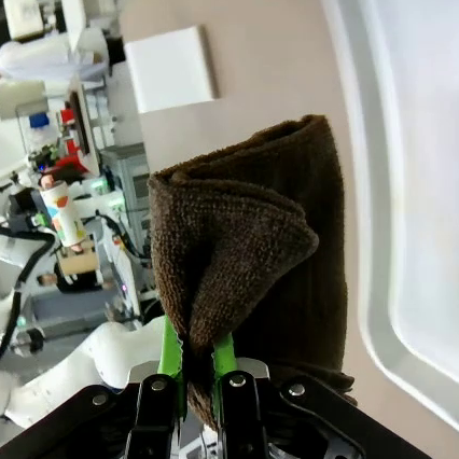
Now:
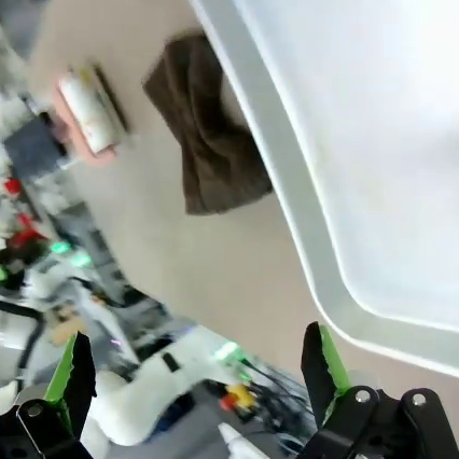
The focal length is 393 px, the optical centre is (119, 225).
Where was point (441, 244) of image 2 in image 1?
out of view
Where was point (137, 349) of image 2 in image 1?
[142, 301]
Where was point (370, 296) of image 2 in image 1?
[405, 331]
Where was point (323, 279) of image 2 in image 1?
[370, 300]
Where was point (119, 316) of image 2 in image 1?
[134, 264]
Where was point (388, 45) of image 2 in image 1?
out of view
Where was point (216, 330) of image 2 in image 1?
hidden
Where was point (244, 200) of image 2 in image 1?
hidden
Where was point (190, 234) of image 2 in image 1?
hidden
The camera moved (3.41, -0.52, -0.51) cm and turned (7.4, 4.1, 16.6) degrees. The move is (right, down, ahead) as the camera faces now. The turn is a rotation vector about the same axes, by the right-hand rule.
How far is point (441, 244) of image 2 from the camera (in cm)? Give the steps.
Match in image 1: out of view, so can't triangulate
Depth ≈ 18.1 cm
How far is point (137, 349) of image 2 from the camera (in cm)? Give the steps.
Match in image 1: (142, 301)
Lens distortion: small
Without the rotation = (142, 301) rotated by (-7.4, -4.1, -16.6) degrees = (143, 348)
Parallax in x = 143 − 137 = 6 px, too small to triangulate
Depth ≈ 236.2 cm
